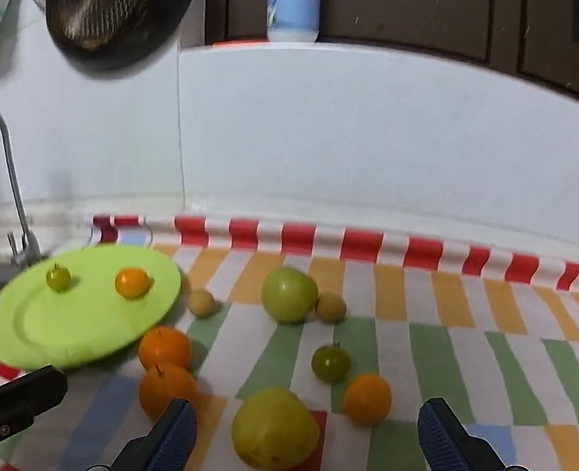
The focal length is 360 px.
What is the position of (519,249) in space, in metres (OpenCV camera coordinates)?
(0.281, 0.006, 0.378)

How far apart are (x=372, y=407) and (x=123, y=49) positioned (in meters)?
0.44

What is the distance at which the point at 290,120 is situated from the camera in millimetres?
388

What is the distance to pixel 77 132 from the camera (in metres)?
0.43

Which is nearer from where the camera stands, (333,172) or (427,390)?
(427,390)

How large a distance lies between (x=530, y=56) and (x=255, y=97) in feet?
1.16

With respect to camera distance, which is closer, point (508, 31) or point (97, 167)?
point (508, 31)

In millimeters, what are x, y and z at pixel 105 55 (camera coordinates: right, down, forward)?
(-219, -227, 354)

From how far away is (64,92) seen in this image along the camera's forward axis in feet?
1.33

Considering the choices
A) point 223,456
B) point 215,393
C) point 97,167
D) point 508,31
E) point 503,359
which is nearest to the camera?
point 223,456

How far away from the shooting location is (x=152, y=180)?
1.461ft

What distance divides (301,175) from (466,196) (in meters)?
0.19

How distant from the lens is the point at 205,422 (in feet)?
0.68

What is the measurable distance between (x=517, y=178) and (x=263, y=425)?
0.38 metres

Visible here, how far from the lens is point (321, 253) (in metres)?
0.42

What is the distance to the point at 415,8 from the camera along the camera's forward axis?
36.4 centimetres

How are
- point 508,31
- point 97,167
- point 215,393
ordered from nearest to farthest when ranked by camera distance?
point 215,393 < point 508,31 < point 97,167

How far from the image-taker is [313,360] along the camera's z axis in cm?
24.5

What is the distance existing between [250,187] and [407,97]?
0.21 meters

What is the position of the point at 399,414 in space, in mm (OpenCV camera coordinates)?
(76, 120, 214)

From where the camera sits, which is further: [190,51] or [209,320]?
[190,51]

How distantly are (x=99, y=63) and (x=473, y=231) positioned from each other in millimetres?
501

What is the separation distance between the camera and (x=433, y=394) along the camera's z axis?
0.754 feet
